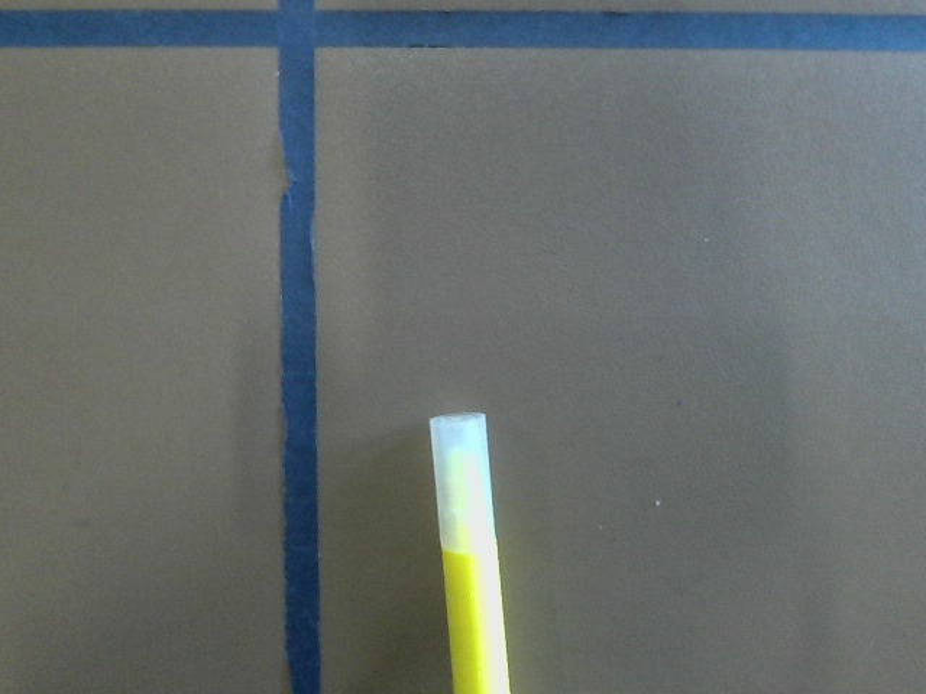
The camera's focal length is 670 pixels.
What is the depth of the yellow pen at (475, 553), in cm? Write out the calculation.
Real span: about 1.5 cm
Edges: (441, 557), (496, 552)
Apparent span = sqrt((496 - 441)^2 + (557 - 552)^2) = 55 px
Depth = focal length * real span / apparent span = 670 * 1.5 / 55 = 18.3 cm
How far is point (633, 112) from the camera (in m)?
0.190
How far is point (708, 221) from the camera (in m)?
0.191
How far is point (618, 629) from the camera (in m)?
0.196
